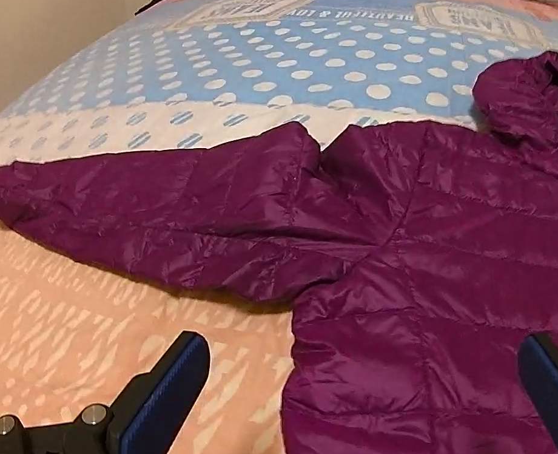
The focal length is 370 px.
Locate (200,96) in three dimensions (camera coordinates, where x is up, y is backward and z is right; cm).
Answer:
(17.6, -48.4, -11.4)

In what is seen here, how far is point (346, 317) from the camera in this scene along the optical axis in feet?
0.713

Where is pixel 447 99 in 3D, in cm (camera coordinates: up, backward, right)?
(15.9, -40.3, 20.0)

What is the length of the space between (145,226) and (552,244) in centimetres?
33.7

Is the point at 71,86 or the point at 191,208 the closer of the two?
the point at 191,208

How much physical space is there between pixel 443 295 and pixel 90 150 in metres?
0.443

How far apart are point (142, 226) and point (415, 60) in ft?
1.463

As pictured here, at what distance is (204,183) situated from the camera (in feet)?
1.079

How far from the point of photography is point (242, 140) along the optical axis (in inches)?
14.01

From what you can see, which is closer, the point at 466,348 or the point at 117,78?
the point at 466,348

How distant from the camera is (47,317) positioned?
27.3cm

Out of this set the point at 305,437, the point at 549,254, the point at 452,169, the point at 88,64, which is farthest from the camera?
the point at 88,64

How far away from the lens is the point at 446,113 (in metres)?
0.378

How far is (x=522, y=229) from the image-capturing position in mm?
250

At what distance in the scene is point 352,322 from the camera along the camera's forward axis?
8.42 inches

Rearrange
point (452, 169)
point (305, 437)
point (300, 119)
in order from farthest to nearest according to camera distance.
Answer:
point (300, 119), point (452, 169), point (305, 437)

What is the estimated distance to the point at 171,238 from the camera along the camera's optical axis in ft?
0.956

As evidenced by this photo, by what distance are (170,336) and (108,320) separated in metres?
0.060

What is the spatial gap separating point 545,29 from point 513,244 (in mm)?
827

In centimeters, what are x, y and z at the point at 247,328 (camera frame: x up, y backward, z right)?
(-6.7, -24.3, -2.2)

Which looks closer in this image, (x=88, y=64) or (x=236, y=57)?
(x=236, y=57)

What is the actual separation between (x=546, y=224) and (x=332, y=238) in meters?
0.181

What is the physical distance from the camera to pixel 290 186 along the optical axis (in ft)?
0.928
